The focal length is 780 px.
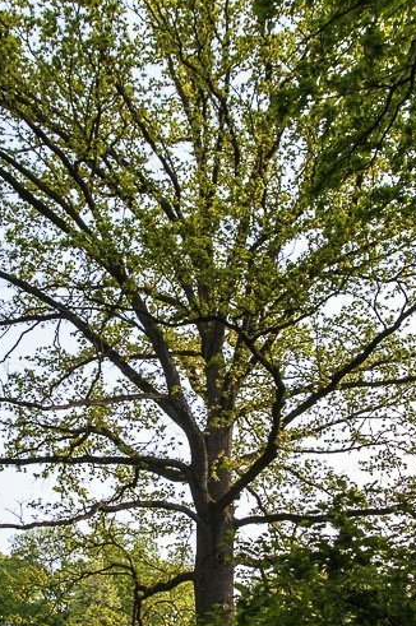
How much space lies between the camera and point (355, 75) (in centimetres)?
774

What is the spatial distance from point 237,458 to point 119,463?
2640 mm

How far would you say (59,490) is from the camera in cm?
1845

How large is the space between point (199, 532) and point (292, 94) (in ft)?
36.9

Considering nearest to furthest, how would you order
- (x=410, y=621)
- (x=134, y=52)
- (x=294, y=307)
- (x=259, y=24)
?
1. (x=410, y=621)
2. (x=259, y=24)
3. (x=294, y=307)
4. (x=134, y=52)

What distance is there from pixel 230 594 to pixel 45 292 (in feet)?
23.7

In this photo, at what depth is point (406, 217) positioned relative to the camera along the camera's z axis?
38.8ft

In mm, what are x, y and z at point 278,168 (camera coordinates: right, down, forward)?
(1342, -2716, 15543)

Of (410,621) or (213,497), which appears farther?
(213,497)

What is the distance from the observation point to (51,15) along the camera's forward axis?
47.2ft

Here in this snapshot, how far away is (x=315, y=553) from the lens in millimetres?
4525

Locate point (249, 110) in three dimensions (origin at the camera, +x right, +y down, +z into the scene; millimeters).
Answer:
(775, -3826, 15630)

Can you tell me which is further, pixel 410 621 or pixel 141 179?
pixel 141 179

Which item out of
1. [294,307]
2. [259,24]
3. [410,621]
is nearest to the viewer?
[410,621]

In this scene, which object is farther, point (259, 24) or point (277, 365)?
point (277, 365)

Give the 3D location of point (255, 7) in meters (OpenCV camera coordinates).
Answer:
(0.37, -2.38, 6.55)

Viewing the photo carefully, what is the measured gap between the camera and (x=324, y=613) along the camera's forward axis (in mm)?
4017

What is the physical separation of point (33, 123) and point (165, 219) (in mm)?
4211

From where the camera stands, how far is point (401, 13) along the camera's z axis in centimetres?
795

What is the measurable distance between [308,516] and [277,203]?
874cm

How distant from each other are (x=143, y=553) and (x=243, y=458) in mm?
4585

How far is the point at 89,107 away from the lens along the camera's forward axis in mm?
15419

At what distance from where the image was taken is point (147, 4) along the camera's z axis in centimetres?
1564
